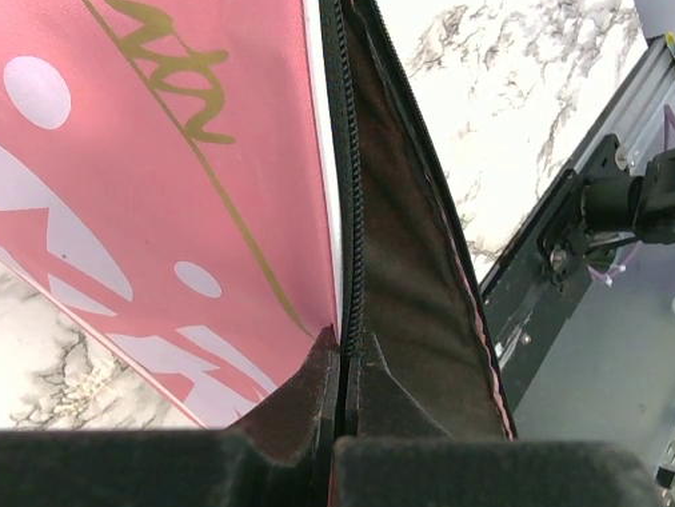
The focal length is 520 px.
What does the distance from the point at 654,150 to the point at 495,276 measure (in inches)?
14.76

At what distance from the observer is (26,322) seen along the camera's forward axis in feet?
0.948

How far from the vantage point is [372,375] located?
105mm

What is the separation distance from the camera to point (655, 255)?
0.713 meters

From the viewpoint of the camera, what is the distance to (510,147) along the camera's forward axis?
20.39 inches

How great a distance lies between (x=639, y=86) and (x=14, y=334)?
0.735m

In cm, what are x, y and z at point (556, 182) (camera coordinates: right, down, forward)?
(24.4, -7.9, 56.8)

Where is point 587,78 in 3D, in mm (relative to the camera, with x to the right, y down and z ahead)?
(291, -204, 594)

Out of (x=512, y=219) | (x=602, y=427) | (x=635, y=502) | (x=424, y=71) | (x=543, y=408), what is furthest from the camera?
(x=602, y=427)

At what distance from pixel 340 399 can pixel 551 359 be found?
545 mm

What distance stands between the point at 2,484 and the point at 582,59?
671mm

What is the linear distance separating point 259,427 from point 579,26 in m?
0.641

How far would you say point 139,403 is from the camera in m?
0.324

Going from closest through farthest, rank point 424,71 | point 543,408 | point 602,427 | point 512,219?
point 424,71, point 512,219, point 543,408, point 602,427

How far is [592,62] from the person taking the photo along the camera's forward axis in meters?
0.598

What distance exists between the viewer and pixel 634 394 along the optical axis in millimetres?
699

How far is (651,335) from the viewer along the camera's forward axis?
0.719 meters

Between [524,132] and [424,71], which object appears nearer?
[424,71]

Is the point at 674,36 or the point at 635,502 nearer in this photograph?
the point at 635,502

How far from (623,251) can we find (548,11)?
31.6cm

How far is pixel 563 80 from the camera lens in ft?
1.857

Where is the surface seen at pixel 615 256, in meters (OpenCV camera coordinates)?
(0.356, 0.004, 0.643)

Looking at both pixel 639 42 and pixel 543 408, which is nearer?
pixel 543 408
